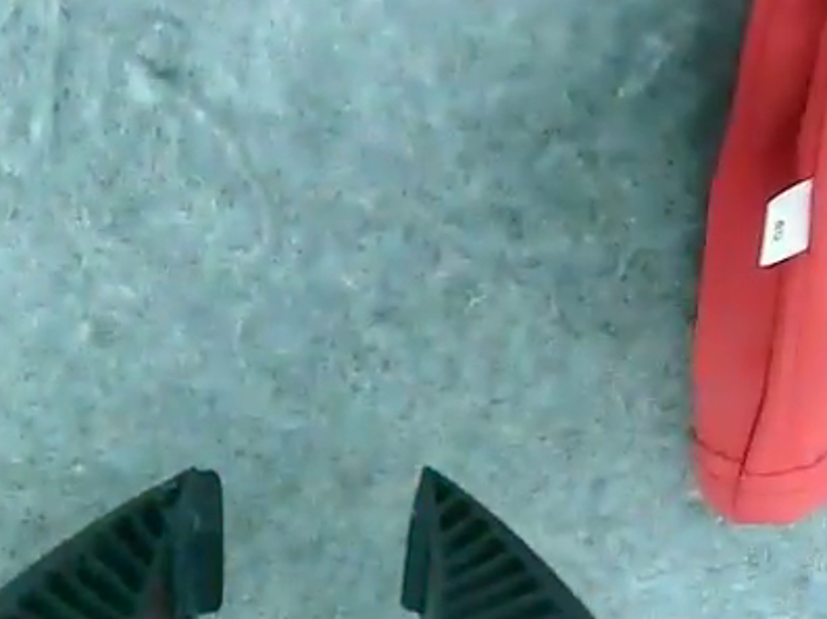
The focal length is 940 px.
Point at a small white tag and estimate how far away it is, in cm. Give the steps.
Pixel: (788, 209)
Endpoints: (783, 260), (786, 191)
Span in pixels = sqrt((786 - 783)^2 + (260 - 191)^2) = 69 px
Real span ≈ 1.5 cm
Depth = focal length * real span / span in pixels = 940 * 1.5 / 69 = 20.4 cm
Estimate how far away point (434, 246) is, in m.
0.23
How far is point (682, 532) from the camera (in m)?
0.26
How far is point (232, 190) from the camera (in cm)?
22.2
